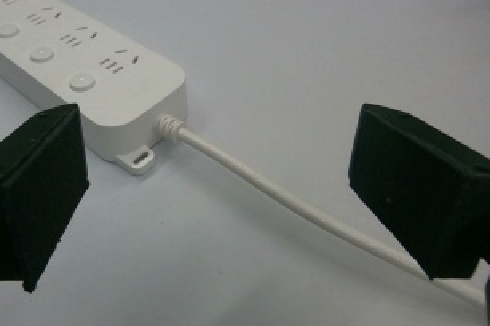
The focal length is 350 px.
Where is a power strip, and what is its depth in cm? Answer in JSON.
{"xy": [64, 59], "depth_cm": 22.4}
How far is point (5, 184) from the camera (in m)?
0.068
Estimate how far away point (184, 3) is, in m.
0.332
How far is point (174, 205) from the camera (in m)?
0.191
